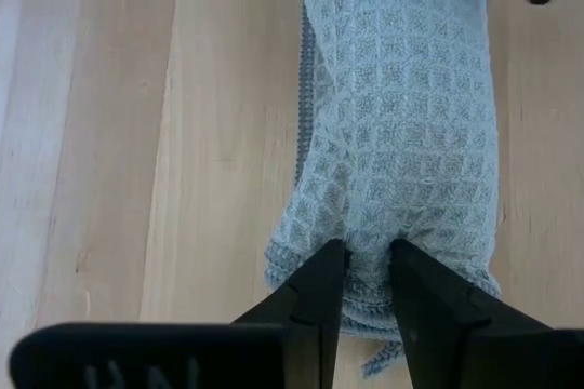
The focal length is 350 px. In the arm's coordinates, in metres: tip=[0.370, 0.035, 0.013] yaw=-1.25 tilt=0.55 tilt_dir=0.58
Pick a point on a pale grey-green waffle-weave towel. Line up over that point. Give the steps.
Pale grey-green waffle-weave towel: pixel (399, 158)
Where the gripper would land: (368, 258)
Error right in the picture ≈ 0.010 m
Error up in the picture ≈ 0.026 m
Picture right, in the arm's axes = (cos(yaw), sin(yaw)) = (cos(-1.25), sin(-1.25)) = (0.315, -0.949)
Picture up, in the arm's axes = (-sin(yaw), cos(yaw)) = (0.949, 0.315)
Move = error right × picture right + error up × picture up = 0.010 × (0.315, -0.949) + 0.026 × (0.949, 0.315) = (0.028, -0.001) m
New position = tip + move = (0.370, 0.035) + (0.028, -0.001) = (0.398, 0.034) m
Length of the move = √(0.028² + (-0.001)²) = 0.028 m
Lined up before the move (within 0.02 m)? 0.028 ≥ 0.02, so no
